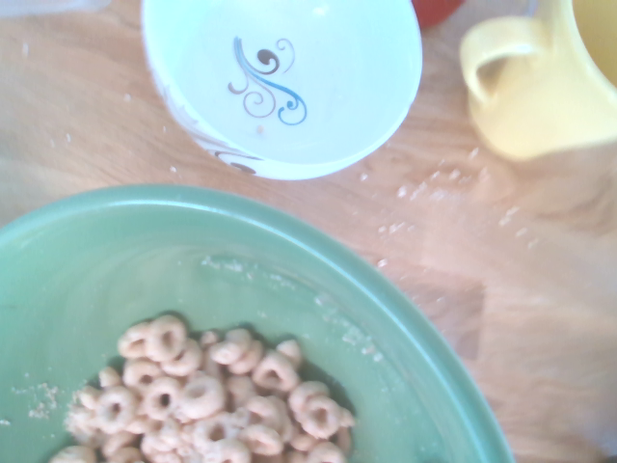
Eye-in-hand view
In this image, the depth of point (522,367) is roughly 377 mm.
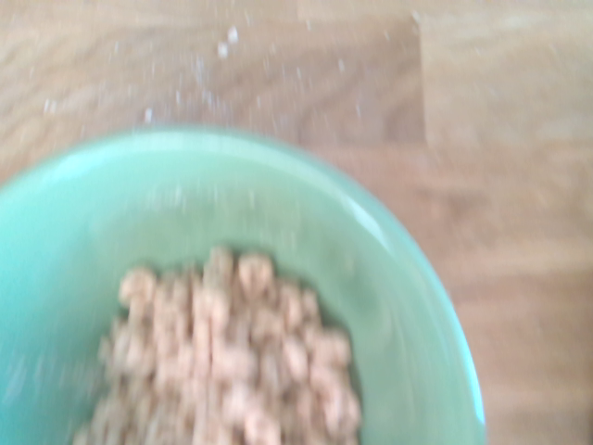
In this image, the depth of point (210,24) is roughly 231 mm.
